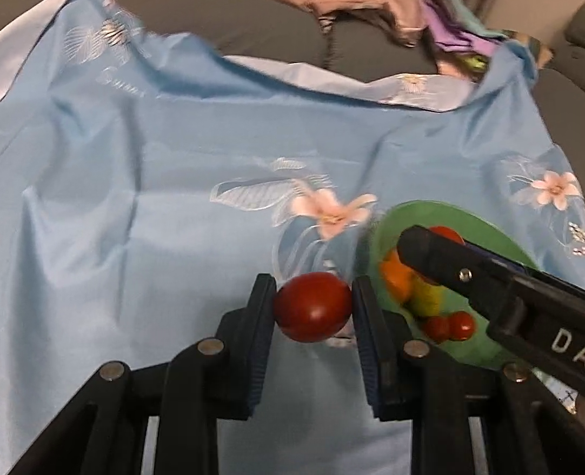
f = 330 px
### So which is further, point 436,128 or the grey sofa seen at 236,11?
point 436,128

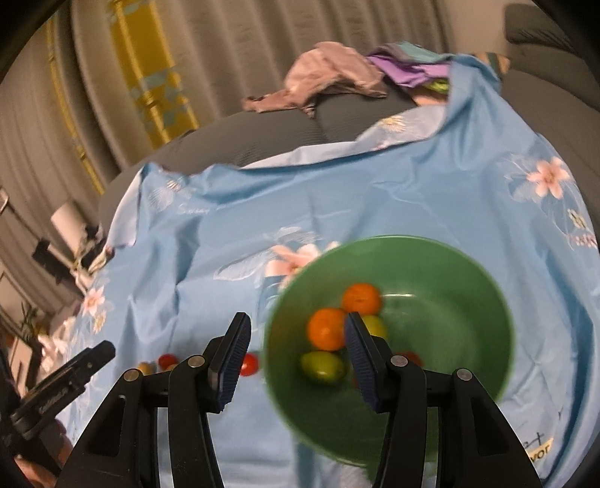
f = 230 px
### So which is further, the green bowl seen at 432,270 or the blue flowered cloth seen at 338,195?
the blue flowered cloth

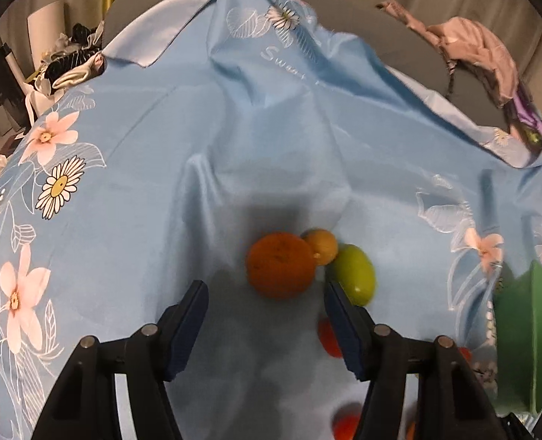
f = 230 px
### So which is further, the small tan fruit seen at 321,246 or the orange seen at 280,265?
the small tan fruit

